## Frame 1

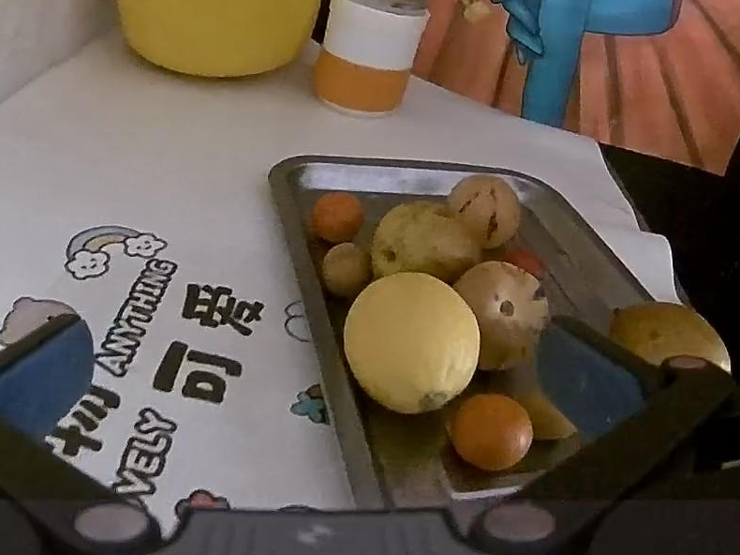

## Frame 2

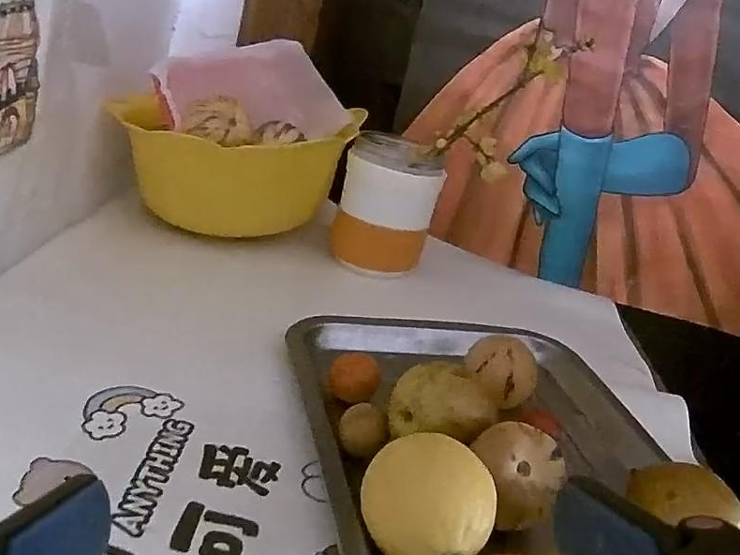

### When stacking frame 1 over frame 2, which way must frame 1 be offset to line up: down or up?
down

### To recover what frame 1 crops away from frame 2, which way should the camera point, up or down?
up

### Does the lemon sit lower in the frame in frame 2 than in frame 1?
yes

